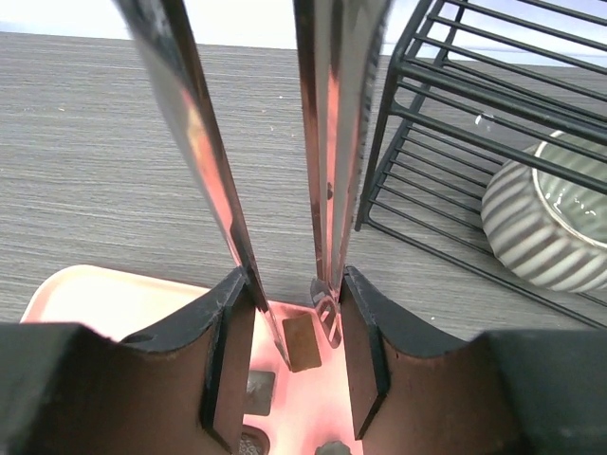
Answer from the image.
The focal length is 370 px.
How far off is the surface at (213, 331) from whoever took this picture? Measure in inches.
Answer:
3.2 inches
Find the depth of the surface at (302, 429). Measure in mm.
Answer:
244 millimetres
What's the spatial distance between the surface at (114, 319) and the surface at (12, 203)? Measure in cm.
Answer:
15.6 centimetres
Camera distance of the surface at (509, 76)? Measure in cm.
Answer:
36.3 centimetres
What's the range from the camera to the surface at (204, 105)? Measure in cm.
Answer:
6.1 centimetres
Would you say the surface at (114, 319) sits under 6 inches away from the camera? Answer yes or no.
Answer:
No
